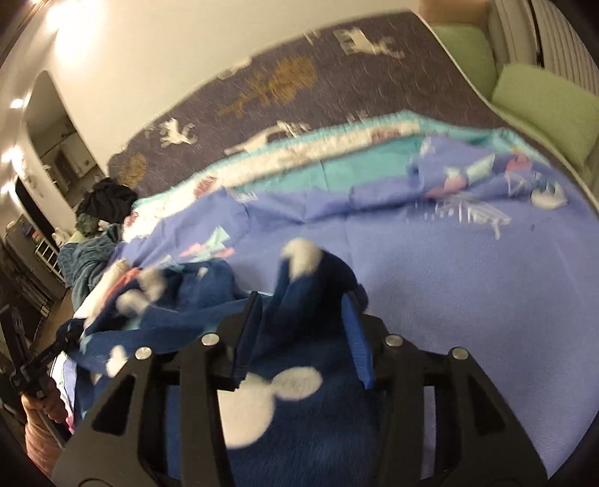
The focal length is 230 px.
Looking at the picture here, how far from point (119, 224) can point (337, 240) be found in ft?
3.792

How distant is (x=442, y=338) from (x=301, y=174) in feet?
1.679

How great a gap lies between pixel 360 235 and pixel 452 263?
0.111 meters

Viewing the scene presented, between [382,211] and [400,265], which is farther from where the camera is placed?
[382,211]

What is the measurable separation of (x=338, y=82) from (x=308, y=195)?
1.987 ft

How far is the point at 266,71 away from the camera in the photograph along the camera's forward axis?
803mm

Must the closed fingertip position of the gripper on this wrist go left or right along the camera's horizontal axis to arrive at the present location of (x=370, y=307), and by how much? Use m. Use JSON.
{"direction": "right", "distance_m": 0.061}

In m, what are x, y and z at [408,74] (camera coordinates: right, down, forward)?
(0.406, -0.613, 0.633)

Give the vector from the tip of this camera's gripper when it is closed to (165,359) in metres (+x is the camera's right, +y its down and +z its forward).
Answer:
(-0.052, 0.009, -0.062)

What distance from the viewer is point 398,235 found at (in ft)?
0.771

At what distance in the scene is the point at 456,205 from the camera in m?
0.231

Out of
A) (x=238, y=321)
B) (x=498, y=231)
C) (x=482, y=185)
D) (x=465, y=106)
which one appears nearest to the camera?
(x=238, y=321)

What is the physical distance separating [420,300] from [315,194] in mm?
266

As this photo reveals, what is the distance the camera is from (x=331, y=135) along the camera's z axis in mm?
638

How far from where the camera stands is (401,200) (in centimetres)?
27.1

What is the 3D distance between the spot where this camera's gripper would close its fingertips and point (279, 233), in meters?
0.271

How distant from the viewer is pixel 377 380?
61 mm

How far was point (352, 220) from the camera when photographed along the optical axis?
0.969 feet

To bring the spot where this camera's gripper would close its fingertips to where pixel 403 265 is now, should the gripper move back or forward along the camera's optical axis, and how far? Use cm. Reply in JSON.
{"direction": "forward", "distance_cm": 7.9}

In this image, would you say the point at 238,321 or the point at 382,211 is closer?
the point at 238,321

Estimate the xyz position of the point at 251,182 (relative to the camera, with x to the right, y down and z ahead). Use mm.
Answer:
(-137, -155, 625)

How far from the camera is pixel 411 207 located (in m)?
0.264

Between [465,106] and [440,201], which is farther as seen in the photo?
[465,106]

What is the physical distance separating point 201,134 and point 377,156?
0.801 m

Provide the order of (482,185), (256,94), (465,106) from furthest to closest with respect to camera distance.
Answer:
(256,94) > (465,106) > (482,185)

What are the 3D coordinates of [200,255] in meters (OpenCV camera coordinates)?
(-0.240, 0.042, 0.519)

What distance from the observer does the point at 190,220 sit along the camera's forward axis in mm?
625
